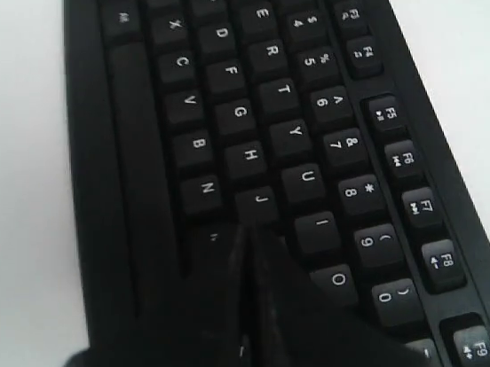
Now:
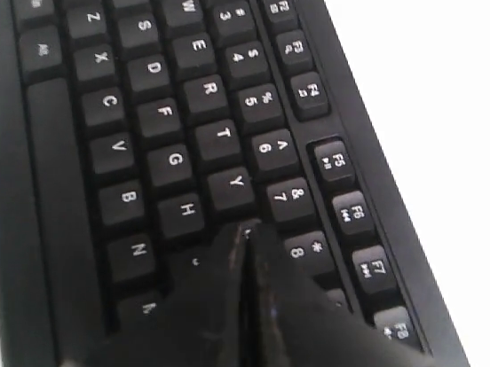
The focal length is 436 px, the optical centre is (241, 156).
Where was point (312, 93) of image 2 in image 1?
[367, 54]
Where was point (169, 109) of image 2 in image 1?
[235, 68]
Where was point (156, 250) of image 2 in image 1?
[223, 188]
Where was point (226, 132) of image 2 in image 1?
[286, 88]
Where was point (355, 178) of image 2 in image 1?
[406, 129]
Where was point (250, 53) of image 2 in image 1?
[310, 20]
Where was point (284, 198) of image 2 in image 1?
[339, 145]
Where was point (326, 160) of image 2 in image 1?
[379, 112]
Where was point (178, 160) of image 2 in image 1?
[243, 112]
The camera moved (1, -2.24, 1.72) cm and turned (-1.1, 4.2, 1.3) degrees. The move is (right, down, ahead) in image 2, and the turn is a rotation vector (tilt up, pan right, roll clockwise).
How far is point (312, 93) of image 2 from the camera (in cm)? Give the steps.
In image 1: (367, 54)
Lens distortion: small
With the camera's turn undone = (367, 54) rotated by (1.1, -4.2, -1.3) degrees = (331, 45)
Shift in y = 45 - 93 = -48 px
Pixels from centre = 45 - 156 = -111 px
Depth = (focal length × move down - pixels from centre × move ahead) / shift = (436 × (-2.24) - (-111) × 1.72) / (-48) = (-976.64 - (-190.92)) / (-48) = -785.72 / (-48) = 16.4 cm
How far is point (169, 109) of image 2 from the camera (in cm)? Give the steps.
In image 1: (235, 68)
Lens distortion: small
With the camera's turn undone = (235, 68) rotated by (1.1, -4.2, -1.3) degrees = (201, 59)
Shift in y = 59 - 109 = -50 px
Pixels from centre = 59 - 156 = -97 px
Depth = (focal length × move down - pixels from centre × move ahead) / shift = (436 × (-2.24) - (-97) × 1.72) / (-50) = (-976.64 - (-166.84)) / (-50) = -809.8 / (-50) = 16.2 cm
